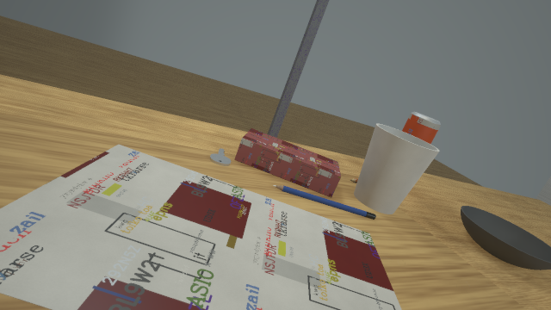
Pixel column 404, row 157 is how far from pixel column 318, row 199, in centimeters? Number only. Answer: 12.1
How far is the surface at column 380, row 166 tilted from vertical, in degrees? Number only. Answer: 7
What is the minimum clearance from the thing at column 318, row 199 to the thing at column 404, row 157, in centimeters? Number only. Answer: 3.0
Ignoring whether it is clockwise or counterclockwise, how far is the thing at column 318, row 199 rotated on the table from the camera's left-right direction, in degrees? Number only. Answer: 3
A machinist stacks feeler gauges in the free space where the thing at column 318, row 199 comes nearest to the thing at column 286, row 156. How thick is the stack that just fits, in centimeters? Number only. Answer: 2.3
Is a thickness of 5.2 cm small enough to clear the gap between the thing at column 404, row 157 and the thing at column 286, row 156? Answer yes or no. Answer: No
